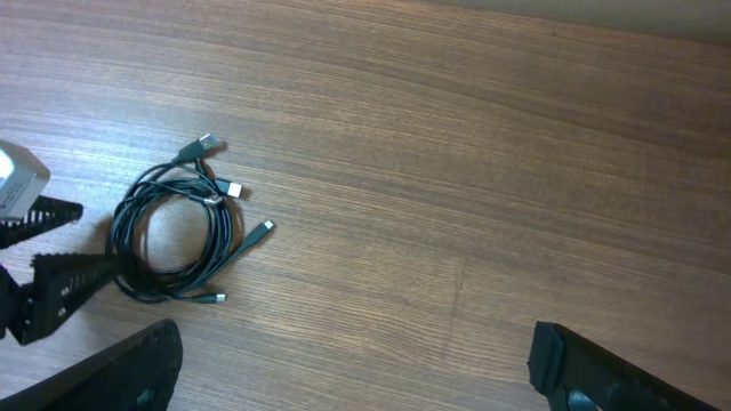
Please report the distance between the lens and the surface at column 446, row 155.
around 14.9 inches

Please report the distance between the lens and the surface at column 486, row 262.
around 13.9 inches

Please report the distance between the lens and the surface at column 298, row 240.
around 14.1 inches

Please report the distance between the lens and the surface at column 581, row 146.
around 15.0 inches

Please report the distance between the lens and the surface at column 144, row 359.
around 3.1 inches

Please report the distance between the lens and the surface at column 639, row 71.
around 15.8 inches

